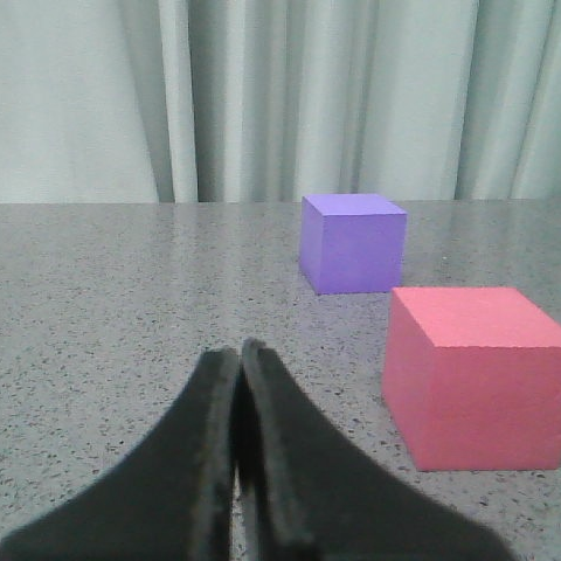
Question: Suppose someone stood far beyond both objects, looking straight back toward the camera. Which would be farther from them, the dusty pink cube at <482, 376> or the purple cube at <351, 233>?
Answer: The dusty pink cube

Question: If something struck the dusty pink cube at <482, 376> on its right as seen in the photo, would the dusty pink cube at <482, 376> move toward the edge or the middle of the frame?
Answer: The middle

Question: Cutting a strip off one side of this photo to lose the purple cube at <351, 233> but keep the dusty pink cube at <482, 376>, which side should I cut, left or right?
Answer: Left

Question: If the image is covered over from the top downward, is the purple cube at <351, 233> hidden before the dusty pink cube at <482, 376>?
Answer: Yes

Question: Suppose a sound pulse were emitted from the camera. Which would it hit later, the dusty pink cube at <482, 376> or the purple cube at <351, 233>?
Answer: The purple cube

